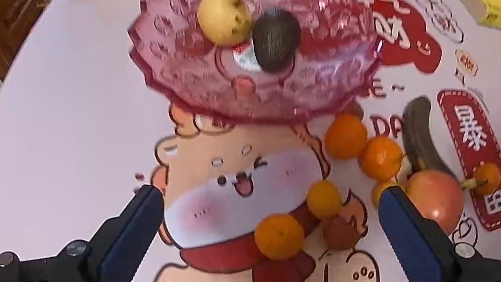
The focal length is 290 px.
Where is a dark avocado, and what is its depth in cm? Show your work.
Location: (275, 38)
Opposite edges: (252, 40), (300, 40)
Size in the image = 300 - 252 = 48 px
True size ~ 5.4 cm
Distance = focal length * true size / size in the image = 290 * 5.4 / 48 = 32.6 cm
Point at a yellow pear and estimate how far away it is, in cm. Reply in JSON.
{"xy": [223, 15], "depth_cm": 30.6}
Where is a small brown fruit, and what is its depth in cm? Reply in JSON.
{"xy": [340, 232], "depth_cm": 22.3}
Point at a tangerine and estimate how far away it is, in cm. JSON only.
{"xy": [280, 236], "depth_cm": 21.0}
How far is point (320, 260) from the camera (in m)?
0.231
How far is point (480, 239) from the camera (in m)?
0.243
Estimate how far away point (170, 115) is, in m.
0.298
